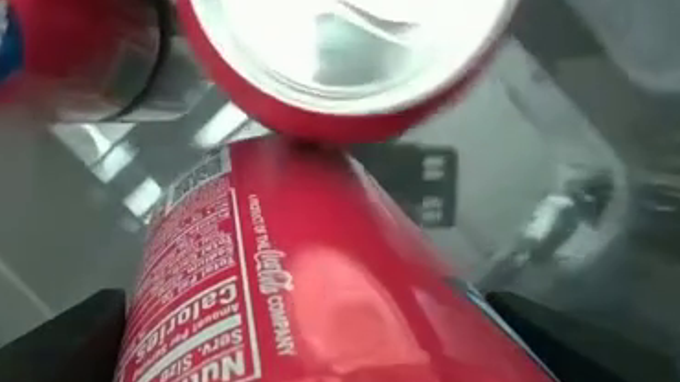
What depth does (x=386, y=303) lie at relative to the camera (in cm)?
6.8

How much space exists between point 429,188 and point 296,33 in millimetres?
145

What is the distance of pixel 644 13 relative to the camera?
0.765 feet

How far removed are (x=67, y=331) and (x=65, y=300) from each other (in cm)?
17.3

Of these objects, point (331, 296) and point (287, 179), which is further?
point (287, 179)

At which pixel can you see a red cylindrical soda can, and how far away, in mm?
(298, 375), 58 mm

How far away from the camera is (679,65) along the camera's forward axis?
236 mm

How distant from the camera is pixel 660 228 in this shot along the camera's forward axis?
0.797 ft

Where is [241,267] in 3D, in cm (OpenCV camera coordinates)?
(-1.3, 1.0, 7.5)

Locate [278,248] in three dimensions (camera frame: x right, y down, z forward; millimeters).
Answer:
(-8, 8, 77)

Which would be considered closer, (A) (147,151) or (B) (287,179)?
(B) (287,179)

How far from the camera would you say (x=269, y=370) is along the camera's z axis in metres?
0.059

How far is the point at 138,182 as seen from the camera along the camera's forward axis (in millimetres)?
230

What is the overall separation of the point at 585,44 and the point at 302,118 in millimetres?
167

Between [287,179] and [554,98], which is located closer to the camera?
[287,179]

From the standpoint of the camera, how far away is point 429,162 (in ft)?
0.770

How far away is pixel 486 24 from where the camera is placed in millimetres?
101

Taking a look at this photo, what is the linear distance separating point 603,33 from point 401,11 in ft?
0.526
